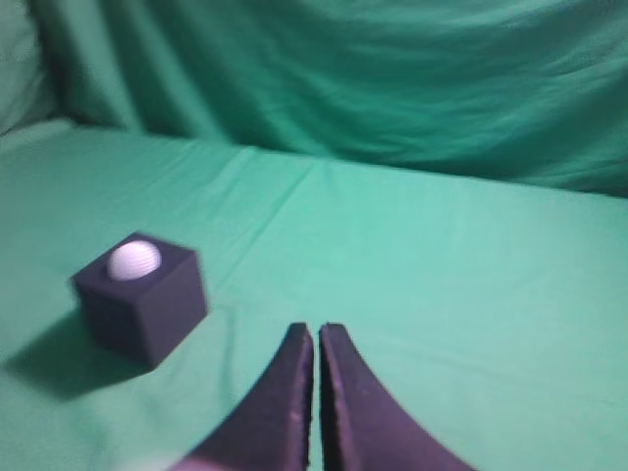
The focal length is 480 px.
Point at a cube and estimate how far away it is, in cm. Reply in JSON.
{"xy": [143, 299], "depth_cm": 40.6}
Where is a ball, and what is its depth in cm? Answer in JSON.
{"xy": [133, 262], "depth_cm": 43.1}
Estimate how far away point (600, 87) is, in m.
0.621
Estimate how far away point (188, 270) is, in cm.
45.2
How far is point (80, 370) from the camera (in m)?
0.447
